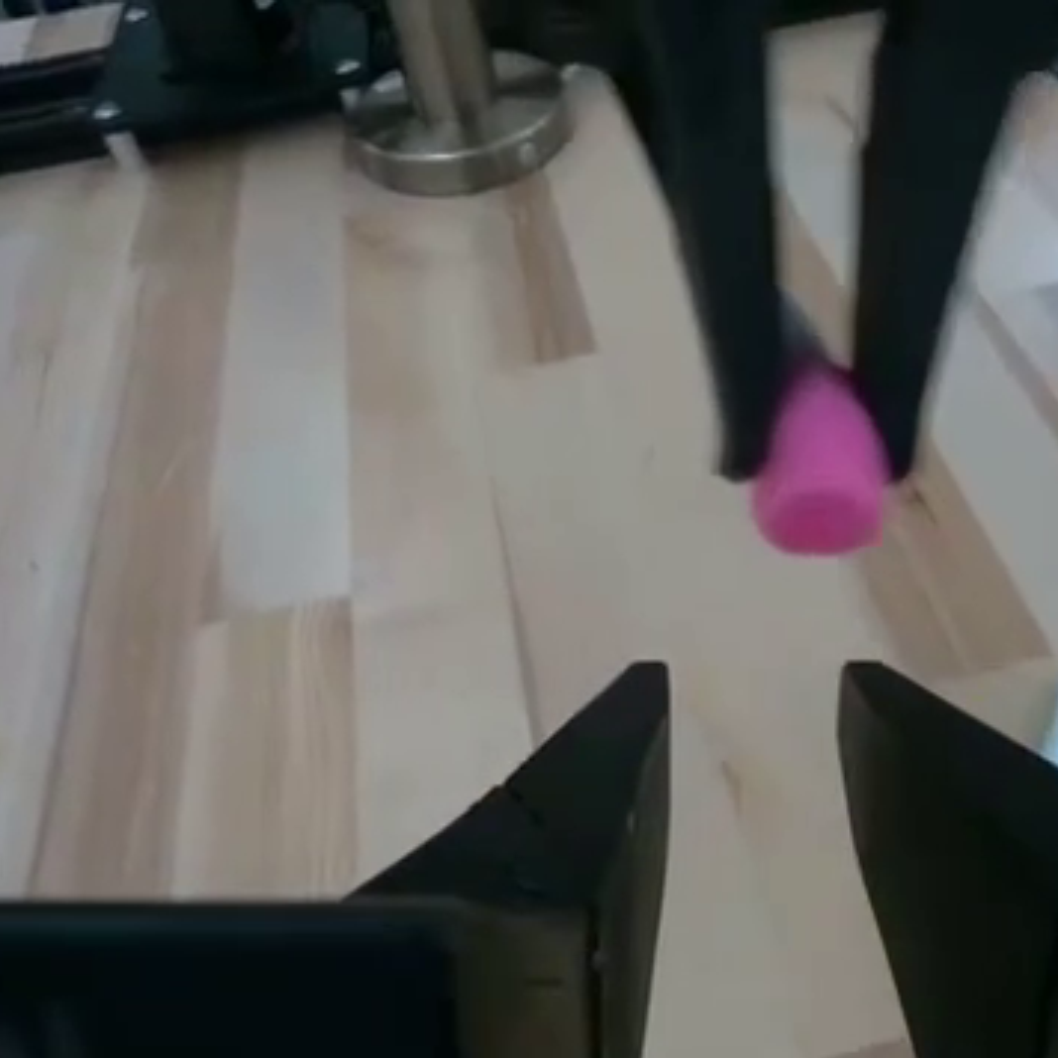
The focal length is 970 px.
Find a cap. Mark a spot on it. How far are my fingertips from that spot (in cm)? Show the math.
Where the fingertips would meet: pixel (764, 712), depth ≈ 11.0 cm
Cap: pixel (818, 488), depth ≈ 9.8 cm
Forward = object depth - fingertip depth = 9.8 - 11.0 = -1.2 cm
Right of the fingertips ≈ 0.5 cm
Down from the fingertips ≈ -2.5 cm
Distance = √(forward² + right² + down²) = √((-1.2)² + 0.5² + (-2.5)²) = 2.8 cm
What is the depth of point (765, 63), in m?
0.104
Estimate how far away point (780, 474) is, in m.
0.102
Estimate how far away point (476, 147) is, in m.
0.396
